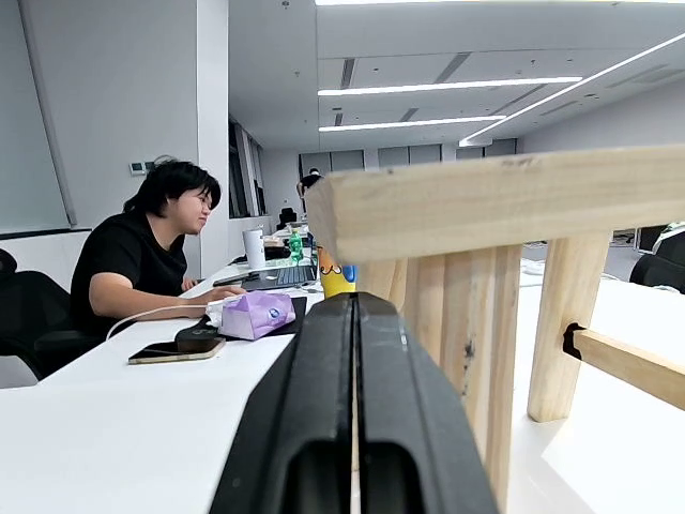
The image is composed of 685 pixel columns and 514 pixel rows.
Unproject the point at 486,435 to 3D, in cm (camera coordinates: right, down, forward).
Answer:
(6.1, 6.9, 14.5)

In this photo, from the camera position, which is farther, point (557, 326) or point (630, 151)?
point (557, 326)

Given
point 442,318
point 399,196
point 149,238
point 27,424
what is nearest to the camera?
point 399,196

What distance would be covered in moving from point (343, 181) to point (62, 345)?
1120mm

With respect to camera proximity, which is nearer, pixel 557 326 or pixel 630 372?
pixel 630 372

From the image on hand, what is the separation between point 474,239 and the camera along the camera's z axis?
0.11 m

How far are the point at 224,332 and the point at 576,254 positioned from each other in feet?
1.86

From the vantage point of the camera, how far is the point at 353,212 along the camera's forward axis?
0.331 feet

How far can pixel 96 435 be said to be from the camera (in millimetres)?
360

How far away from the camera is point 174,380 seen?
47.2 centimetres

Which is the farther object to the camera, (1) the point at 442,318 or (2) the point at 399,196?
(1) the point at 442,318

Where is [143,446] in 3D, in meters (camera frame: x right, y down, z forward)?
(-0.213, 0.172, 0.337)

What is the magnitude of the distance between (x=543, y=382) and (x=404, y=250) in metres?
0.28

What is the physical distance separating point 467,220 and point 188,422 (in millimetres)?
390

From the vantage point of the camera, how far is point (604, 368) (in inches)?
9.19

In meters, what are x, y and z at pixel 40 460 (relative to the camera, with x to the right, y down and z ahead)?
(-0.314, 0.184, 0.323)

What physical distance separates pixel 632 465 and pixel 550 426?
2.55 inches

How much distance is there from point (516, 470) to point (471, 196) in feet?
0.86

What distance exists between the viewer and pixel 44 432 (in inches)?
14.58

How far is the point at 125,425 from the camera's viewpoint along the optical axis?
0.37 meters

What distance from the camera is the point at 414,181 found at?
10.3 cm

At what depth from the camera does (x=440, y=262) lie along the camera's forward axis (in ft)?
0.40

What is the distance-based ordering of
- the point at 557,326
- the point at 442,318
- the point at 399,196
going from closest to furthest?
1. the point at 399,196
2. the point at 442,318
3. the point at 557,326
